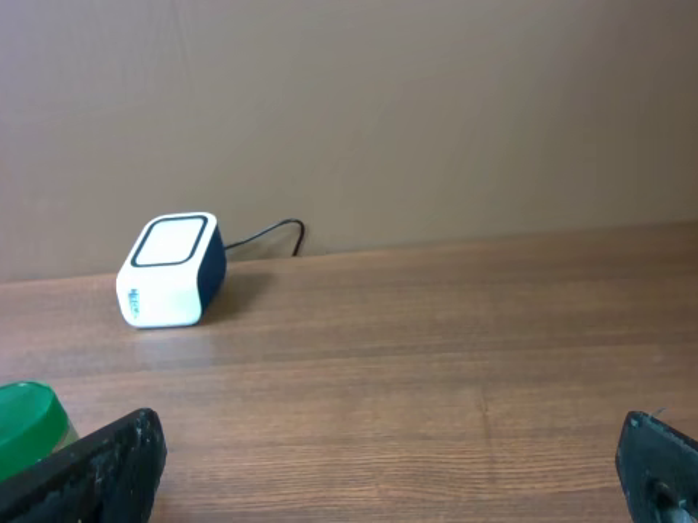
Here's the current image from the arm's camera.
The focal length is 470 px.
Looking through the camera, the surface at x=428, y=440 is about 12.9 inches away.
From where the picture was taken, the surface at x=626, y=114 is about 21.2 inches away.
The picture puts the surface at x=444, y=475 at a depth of 11.8 inches.
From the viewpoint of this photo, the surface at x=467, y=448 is 12.5 inches away.
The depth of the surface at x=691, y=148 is 21.6 inches.
